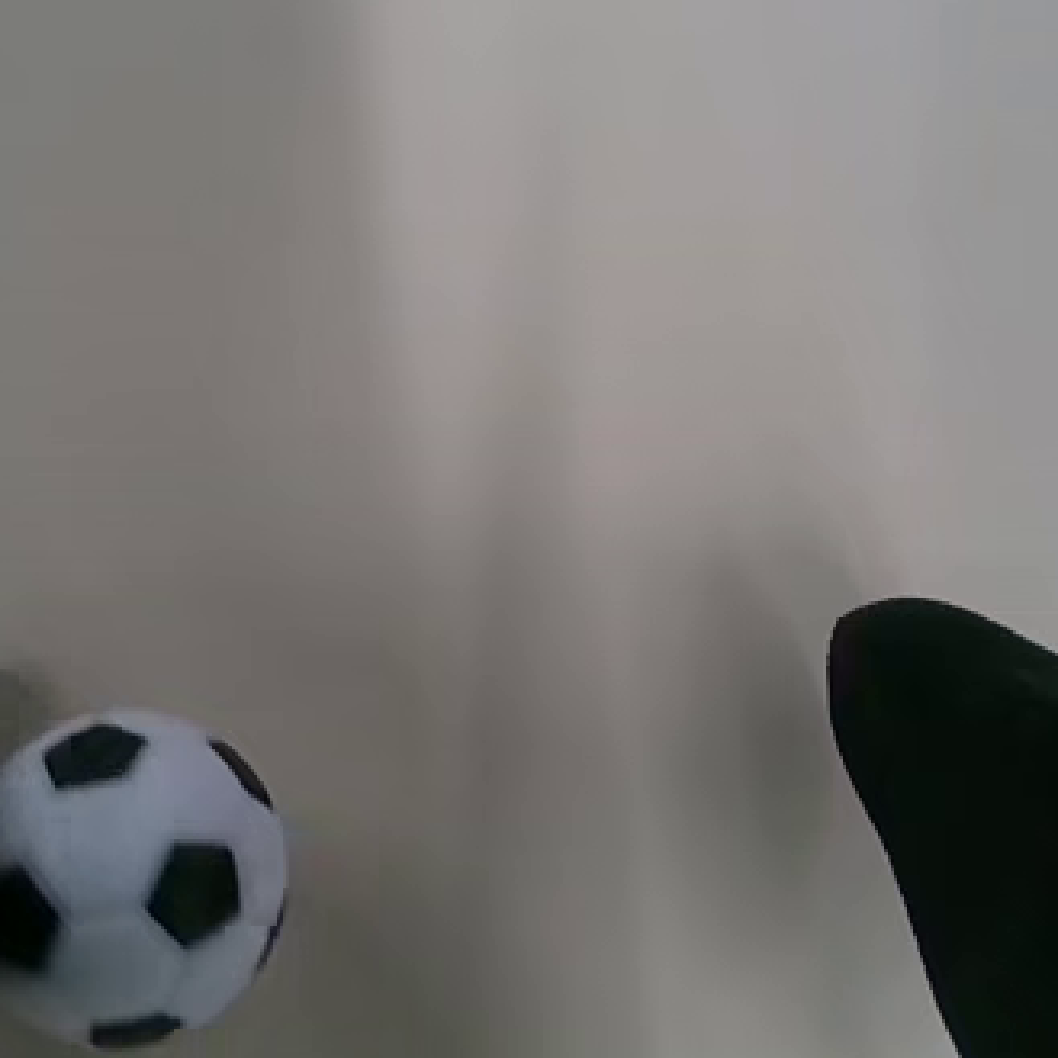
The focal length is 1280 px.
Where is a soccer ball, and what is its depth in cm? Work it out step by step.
Position in the image: (127, 879)
Endpoints: (81, 1044), (163, 716)
Size in pixels = sqrt((163 - 81)^2 + (1044 - 716)^2) = 338 px
Real size ≈ 2.3 cm
Depth = focal length * real size / size in pixels = 1280 * 2.3 / 338 = 8.7 cm
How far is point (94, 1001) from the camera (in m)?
0.083
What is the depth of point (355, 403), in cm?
11.7
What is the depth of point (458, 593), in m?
0.113
